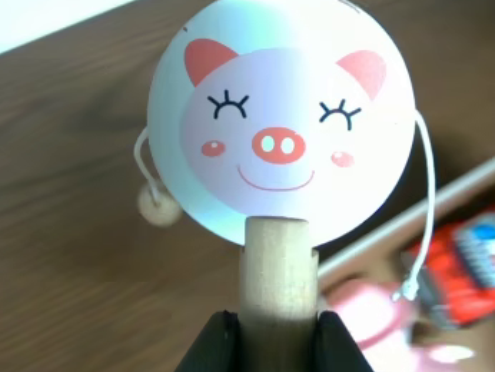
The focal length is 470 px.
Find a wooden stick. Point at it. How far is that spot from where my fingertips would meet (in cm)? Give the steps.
Where the fingertips would meet: at (263, 338), depth ~ 9.5 cm
Wooden stick: at (278, 314), depth ~ 8.1 cm
Ahead = object depth - fingertip depth = 8.1 - 9.5 = -1.4 cm
Right of the fingertips ~ 0.3 cm
Down from the fingertips ~ -0.9 cm
Total distance = sqrt(ahead**2 + right**2 + down**2) = sqrt((-1.4)**2 + 0.3**2 + (-0.9)**2) = 1.7 cm
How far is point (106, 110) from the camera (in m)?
0.380
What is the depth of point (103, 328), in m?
0.302
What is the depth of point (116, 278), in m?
0.318
